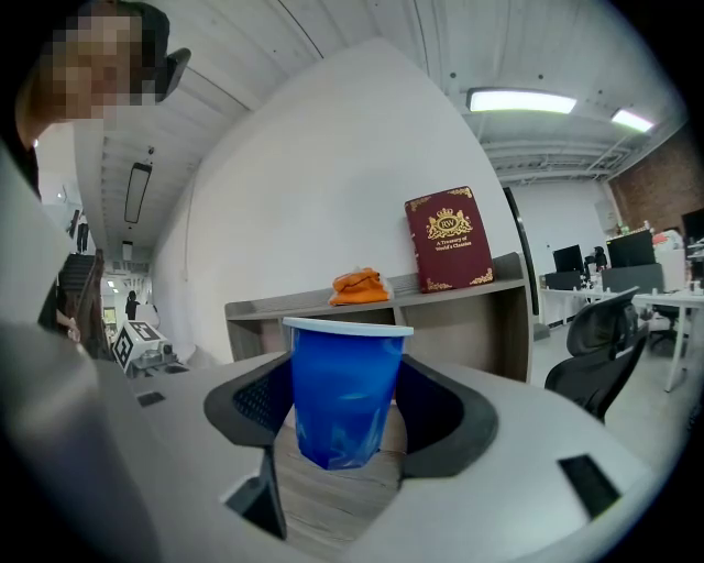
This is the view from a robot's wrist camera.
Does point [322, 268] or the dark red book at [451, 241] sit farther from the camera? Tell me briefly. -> point [322, 268]
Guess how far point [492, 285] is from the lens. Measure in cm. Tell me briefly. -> Depth: 24.5 centimeters.
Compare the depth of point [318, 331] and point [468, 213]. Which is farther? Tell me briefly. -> My answer is point [468, 213].
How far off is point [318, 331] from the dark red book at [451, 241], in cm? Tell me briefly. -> Looks like 36.3 centimeters.
